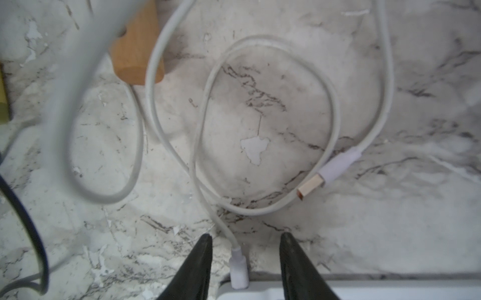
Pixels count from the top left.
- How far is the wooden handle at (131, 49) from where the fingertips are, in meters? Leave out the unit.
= 0.108
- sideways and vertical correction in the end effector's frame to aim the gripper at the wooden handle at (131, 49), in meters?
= left: 0.051, then up: 0.092
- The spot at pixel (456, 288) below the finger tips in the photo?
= Yep.
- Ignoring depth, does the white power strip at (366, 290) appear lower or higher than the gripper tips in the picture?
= Lower.
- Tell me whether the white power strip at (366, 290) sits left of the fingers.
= Nope.
